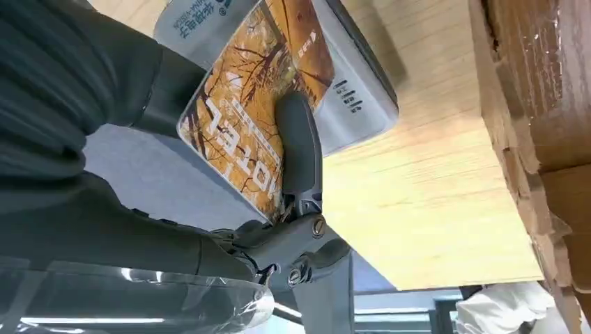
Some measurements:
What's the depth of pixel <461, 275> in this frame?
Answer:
37.2 centimeters
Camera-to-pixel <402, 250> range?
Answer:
33.7 centimeters
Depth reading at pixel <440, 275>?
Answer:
38.0 centimeters
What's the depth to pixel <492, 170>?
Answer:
22.0 centimeters
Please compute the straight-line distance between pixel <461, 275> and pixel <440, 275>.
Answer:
2.3 centimeters
